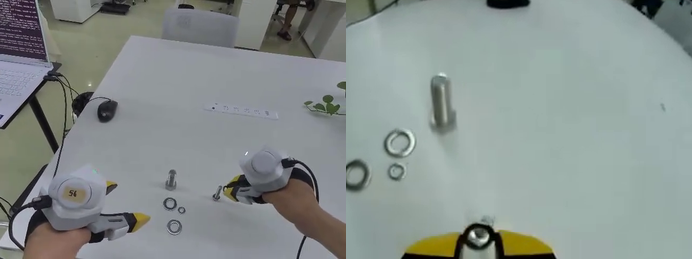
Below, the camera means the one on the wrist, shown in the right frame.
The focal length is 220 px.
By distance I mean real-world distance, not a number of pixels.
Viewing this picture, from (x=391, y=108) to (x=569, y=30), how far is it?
0.394 metres

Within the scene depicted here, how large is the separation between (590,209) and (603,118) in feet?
0.460

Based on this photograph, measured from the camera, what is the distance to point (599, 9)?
618mm

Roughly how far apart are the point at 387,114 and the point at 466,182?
13.1 centimetres

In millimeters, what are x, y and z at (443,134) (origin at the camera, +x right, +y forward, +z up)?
(-83, 233, -6)

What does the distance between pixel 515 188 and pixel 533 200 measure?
22 mm

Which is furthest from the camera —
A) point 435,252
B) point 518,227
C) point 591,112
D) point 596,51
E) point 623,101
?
point 596,51

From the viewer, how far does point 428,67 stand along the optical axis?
0.292 m

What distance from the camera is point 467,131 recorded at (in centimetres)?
24.3

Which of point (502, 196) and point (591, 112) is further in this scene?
point (591, 112)

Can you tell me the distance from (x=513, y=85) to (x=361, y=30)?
1.079 ft

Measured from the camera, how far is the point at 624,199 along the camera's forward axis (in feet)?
0.782

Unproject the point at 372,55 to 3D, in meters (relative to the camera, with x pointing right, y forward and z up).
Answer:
(-0.230, 0.287, 0.125)

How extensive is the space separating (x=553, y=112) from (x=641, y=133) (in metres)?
0.152

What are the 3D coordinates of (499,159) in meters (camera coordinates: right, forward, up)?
(-0.020, 0.232, -0.032)

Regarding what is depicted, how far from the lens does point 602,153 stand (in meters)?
0.269

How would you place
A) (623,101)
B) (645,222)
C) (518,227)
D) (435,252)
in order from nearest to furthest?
(435,252) < (518,227) < (645,222) < (623,101)

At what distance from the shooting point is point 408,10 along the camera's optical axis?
393 mm

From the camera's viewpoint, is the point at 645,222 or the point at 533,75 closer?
the point at 645,222

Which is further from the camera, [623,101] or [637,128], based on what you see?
[623,101]

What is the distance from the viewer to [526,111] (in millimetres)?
280

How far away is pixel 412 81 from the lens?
0.886 feet

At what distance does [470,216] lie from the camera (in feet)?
0.625
